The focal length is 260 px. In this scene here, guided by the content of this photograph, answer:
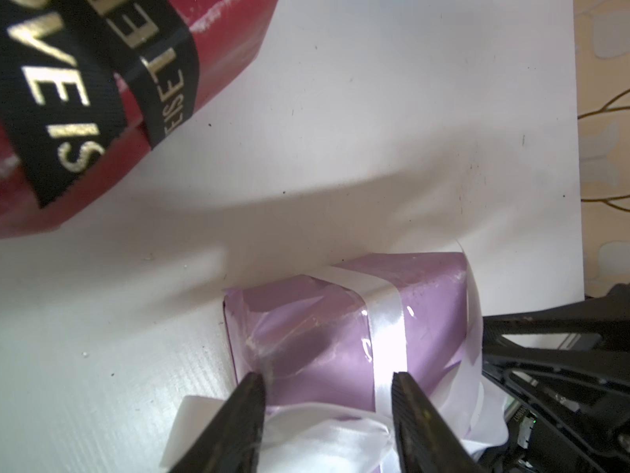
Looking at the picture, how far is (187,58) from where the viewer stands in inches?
3.46

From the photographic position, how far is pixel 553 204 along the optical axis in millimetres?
363

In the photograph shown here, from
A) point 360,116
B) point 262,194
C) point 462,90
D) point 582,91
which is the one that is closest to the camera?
point 262,194

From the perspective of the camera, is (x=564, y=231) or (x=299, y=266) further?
(x=564, y=231)

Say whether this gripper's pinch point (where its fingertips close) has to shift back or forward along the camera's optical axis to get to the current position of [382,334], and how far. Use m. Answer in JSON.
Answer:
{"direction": "forward", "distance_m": 0.024}

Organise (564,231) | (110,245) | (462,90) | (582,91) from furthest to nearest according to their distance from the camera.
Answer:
(582,91)
(564,231)
(462,90)
(110,245)

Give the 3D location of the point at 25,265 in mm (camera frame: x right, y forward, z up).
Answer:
(-131, 126, -12)

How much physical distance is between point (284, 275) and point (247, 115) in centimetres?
9.8

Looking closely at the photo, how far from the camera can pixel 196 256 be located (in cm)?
15.8

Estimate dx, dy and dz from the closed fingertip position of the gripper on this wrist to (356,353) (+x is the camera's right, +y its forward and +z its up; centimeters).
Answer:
(1.3, 1.6, 0.4)

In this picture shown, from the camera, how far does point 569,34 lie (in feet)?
1.164

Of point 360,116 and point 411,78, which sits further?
point 411,78

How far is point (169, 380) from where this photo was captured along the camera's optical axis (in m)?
0.156

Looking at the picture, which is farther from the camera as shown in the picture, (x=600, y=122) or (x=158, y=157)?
(x=600, y=122)

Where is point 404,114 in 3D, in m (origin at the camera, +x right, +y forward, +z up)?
(0.078, 0.223, 0.098)

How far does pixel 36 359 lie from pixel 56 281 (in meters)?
0.035

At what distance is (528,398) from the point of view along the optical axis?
6.05 inches

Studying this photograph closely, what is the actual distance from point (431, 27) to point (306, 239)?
21.4cm

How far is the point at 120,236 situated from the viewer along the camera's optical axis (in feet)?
0.463

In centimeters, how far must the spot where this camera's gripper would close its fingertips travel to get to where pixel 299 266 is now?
9.8

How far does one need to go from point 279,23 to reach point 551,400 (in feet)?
0.886

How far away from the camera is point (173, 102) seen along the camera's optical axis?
0.099 meters

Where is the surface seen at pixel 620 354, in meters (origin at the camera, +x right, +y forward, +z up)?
(0.152, 0.122, -0.055)

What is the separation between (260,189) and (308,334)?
0.097m

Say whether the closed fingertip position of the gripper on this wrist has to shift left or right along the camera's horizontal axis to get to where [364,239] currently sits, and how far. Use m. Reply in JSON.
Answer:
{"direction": "right", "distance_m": 0.036}

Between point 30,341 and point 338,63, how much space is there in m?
0.229

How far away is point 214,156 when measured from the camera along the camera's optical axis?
0.517 feet
